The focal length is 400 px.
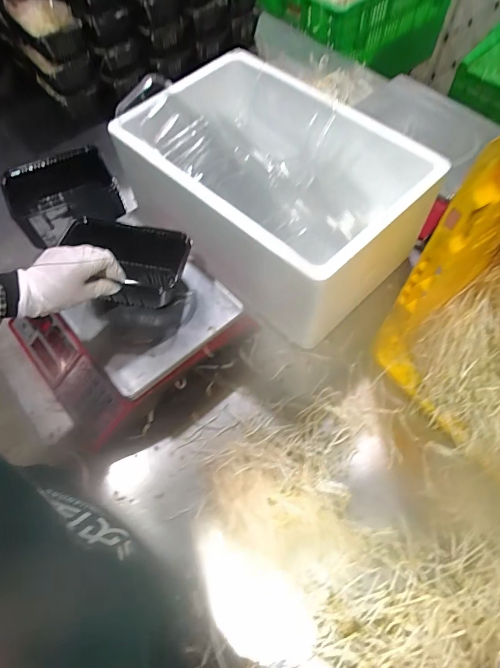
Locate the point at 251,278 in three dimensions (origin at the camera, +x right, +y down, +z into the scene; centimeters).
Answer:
(0.2, -8.8, 66.7)

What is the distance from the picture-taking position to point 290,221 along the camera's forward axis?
75.1cm

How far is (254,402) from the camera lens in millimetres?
662

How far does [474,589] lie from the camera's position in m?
0.51

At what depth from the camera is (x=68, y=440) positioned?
64.1 centimetres

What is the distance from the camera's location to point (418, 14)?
129.9cm

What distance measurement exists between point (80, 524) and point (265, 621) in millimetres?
320

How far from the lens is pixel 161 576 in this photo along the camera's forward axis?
53.3 cm

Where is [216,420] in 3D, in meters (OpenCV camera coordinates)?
(-0.055, 0.143, 0.647)

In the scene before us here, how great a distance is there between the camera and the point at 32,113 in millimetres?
1120

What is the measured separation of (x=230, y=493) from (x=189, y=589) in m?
0.13

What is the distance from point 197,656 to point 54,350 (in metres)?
0.50

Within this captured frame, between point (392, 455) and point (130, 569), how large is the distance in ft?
1.36

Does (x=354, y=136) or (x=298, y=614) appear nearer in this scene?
(x=298, y=614)

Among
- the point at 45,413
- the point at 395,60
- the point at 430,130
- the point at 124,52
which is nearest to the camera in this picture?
the point at 45,413

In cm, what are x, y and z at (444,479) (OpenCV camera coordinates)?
(29.1, 21.9, 58.3)

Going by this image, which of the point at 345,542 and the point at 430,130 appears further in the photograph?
the point at 430,130

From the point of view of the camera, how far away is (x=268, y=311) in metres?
0.69

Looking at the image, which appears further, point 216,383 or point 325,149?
point 325,149

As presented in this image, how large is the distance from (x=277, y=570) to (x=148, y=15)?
1184 millimetres

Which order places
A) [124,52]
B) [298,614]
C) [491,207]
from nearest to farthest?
[491,207] → [298,614] → [124,52]

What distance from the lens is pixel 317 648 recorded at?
1.595 feet

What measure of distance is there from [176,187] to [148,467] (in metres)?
0.45
